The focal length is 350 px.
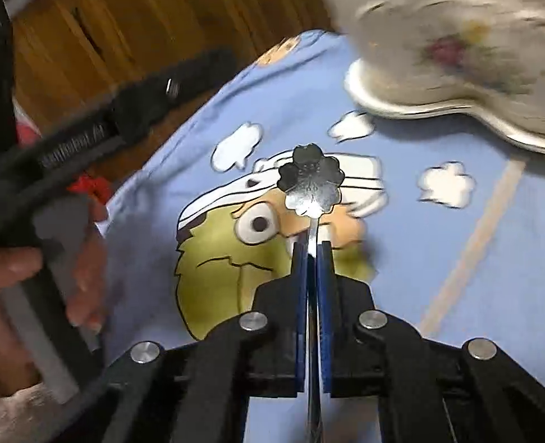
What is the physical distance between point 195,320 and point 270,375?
0.128 meters

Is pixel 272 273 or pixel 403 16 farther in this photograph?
pixel 272 273

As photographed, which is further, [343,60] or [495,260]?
[343,60]

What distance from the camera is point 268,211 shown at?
0.214 meters

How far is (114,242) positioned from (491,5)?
0.292 metres

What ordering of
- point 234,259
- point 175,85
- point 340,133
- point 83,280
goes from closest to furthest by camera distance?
point 175,85
point 83,280
point 234,259
point 340,133

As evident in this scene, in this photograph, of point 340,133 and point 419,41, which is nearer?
point 419,41

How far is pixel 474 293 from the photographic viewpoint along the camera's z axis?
13.7cm

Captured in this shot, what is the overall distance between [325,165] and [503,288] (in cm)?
10.1

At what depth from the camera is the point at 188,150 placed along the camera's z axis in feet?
0.927

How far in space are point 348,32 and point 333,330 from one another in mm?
164

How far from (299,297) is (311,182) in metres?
0.058

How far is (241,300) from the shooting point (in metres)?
0.186

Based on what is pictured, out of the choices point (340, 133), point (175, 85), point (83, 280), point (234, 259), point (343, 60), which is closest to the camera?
point (175, 85)

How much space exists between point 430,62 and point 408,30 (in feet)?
0.078

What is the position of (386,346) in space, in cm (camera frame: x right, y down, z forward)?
(2.5, 2.9, 7.2)

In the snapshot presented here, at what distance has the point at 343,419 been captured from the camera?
132mm

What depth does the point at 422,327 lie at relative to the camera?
140 millimetres

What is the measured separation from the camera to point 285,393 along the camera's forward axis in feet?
0.237

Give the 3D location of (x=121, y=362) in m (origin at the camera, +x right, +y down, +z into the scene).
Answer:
(-0.035, 0.034, 0.071)

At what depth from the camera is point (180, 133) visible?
30.3 centimetres

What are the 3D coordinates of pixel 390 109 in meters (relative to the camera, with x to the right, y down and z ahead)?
(0.071, -0.067, 0.192)

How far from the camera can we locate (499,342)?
0.119 metres
